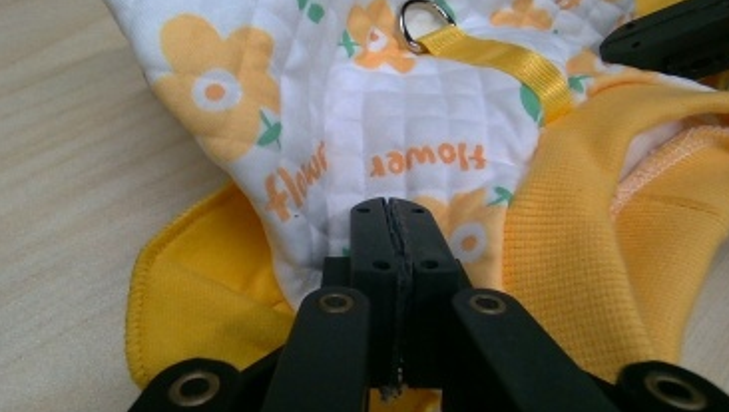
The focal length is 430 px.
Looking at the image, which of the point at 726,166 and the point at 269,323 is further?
the point at 726,166

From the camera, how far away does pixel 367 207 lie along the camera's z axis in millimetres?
92

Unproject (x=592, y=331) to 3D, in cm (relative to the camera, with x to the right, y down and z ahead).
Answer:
(4.3, 2.3, 8.1)

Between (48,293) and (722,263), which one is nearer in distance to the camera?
(48,293)

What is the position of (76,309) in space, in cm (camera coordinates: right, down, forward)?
(-6.6, 2.4, 9.6)

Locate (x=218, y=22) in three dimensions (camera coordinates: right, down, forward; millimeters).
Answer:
(-26, -32, 75)

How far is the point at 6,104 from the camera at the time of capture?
11.6cm

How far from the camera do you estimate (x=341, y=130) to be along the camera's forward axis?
101 mm

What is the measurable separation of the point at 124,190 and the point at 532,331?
0.340ft

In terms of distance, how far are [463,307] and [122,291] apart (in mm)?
80

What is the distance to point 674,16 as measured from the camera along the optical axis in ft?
0.529

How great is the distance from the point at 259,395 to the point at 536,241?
60 mm

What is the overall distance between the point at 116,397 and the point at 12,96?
0.089 meters

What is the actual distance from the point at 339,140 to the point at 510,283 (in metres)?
0.048

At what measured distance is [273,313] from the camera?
88 millimetres

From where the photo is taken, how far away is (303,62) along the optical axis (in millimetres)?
94

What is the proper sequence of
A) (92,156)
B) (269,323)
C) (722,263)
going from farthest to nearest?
(722,263)
(92,156)
(269,323)

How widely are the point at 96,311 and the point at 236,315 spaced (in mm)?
37

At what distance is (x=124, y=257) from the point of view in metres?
0.104

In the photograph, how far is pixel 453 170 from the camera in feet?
0.311

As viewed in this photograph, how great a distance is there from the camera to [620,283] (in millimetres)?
81

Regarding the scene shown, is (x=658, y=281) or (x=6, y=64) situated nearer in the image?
(x=658, y=281)

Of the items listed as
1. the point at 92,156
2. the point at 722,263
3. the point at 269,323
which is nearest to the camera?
the point at 269,323
